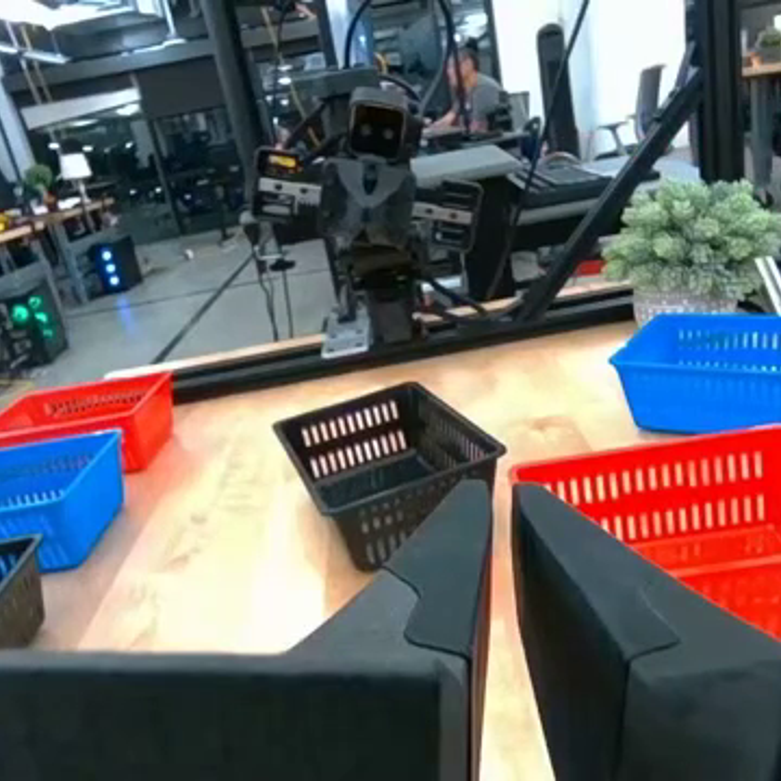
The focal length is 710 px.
Operator: Would 200mm of travel straight ahead put the fingertips short of the black basket near (385, 447)? Answer in JSON.
Robot: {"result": true}
Operator: Toward which side of the frame must the red basket near (736, 508) be moved to get to the black basket near (385, 447)? Say left or right. Answer in JSON.
Robot: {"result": "left"}
Operator: Which sideways direction should the gripper take to stay clear of the blue basket near (721, 372)? Answer in JSON.
Robot: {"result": "left"}
Operator: Judging by the image, which way, down or up, should the blue basket near (721, 372) go to reach the red basket near (736, 508)? Answer in JSON.
Robot: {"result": "down"}
